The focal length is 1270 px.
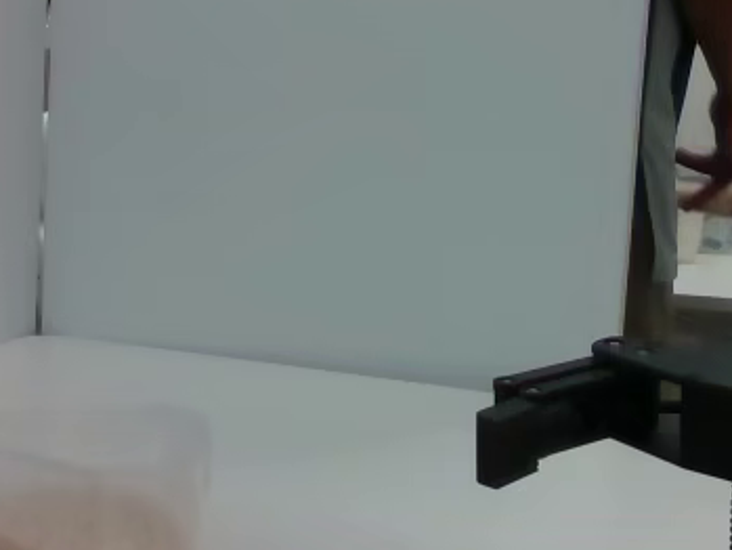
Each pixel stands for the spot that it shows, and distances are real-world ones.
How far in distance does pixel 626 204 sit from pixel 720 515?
241 mm

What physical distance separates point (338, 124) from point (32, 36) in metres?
0.22

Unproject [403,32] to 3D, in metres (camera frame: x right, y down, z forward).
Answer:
(0.024, -0.153, 0.801)

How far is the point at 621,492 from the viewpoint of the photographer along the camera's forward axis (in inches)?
23.99

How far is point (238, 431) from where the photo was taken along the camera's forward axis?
2.209 feet

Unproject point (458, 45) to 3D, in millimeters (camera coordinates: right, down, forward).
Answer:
(57, -143, 792)

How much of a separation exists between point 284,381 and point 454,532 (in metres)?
0.28

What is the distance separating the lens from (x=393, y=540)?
52.2 cm

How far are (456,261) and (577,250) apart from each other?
75mm

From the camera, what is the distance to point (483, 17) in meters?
0.79

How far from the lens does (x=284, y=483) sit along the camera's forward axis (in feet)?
1.92

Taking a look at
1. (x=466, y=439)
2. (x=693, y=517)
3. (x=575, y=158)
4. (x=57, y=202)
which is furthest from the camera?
(x=57, y=202)

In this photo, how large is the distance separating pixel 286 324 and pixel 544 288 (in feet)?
0.56

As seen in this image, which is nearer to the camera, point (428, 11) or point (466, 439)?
point (466, 439)

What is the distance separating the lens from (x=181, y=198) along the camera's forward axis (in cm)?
85.5

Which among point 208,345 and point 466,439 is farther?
point 208,345

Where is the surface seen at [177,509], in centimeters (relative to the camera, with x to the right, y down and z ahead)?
(-7.4, 9.2, 50.2)

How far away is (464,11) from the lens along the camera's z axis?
0.79 metres

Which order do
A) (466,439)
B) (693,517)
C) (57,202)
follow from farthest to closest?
1. (57,202)
2. (466,439)
3. (693,517)

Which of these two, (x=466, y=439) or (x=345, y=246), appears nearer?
(x=466, y=439)

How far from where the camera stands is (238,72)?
2.741ft

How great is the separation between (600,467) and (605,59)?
0.836 feet

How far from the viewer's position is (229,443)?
649 mm
